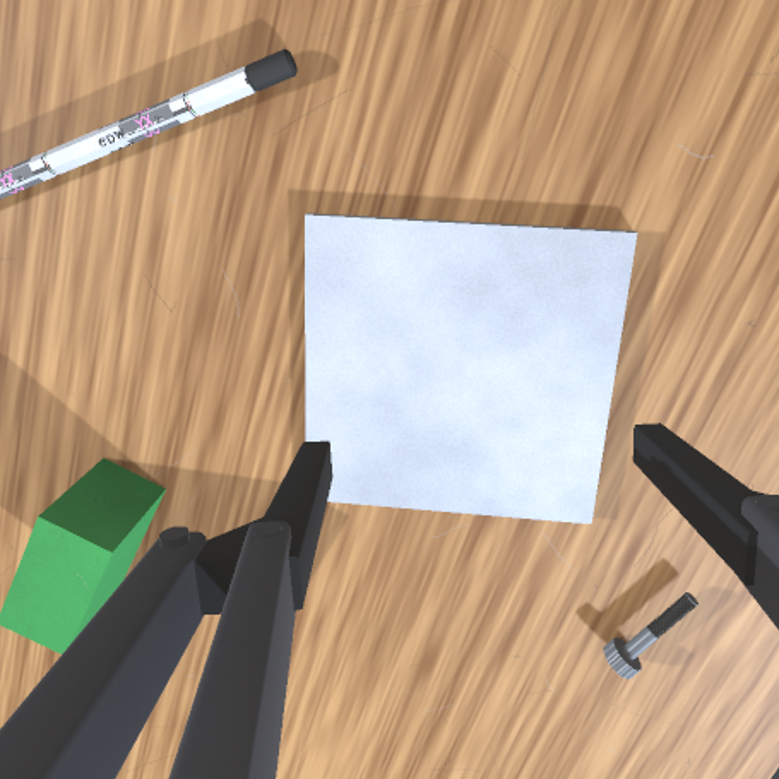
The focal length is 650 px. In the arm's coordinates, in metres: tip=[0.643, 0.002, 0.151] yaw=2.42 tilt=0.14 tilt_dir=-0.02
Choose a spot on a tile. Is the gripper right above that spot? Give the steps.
Tile: pixel (463, 362)
Going straight down, the gripper lands at: (476, 349)
Error right in the image ≈ -0.005 m
Error up in the image ≈ -0.004 m
Image right, in the arm's axes = (cos(yaw), sin(yaw)) = (cos(2.42), sin(2.42)) = (-0.751, 0.661)
Image up, in the arm's axes = (-sin(yaw), cos(yaw)) = (-0.661, -0.751)
Move = error right · image right + error up · image up = -0.005 · (-0.751, 0.661) + (-0.004) · (-0.661, -0.751) = (0.006, 0.000) m
New position = tip + move = (0.643, 0.002) + (0.006, 0.000) = (0.649, 0.002) m
Distance to move = √(0.006² + 0.000²) = 0.006 m
Lined up (within 0.02 m)? 0.006 < 0.02, so yes
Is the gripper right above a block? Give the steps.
Block: pixel (79, 555)
Going straight down, the gripper lands at: (476, 349)
Error right in the image ≈ -0.136 m
Error up in the image ≈ -0.059 m
Image right, in the arm's axes = (cos(yaw), sin(yaw)) = (cos(2.42), sin(2.42)) = (-0.751, 0.661)
Image up, in the arm's axes = (-sin(yaw), cos(yaw)) = (-0.661, -0.751)
Move = error right · image right + error up · image up = -0.136 · (-0.751, 0.661) + (-0.059) · (-0.661, -0.751) = (0.141, -0.046) m
New position = tip + move = (0.643, 0.002) + (0.141, -0.046) = (0.784, -0.044) m
Distance to move = √(0.141² + (-0.046)²) = 0.148 m
Lined up (within 0.02 m)? 0.148 ≥ 0.02, so no
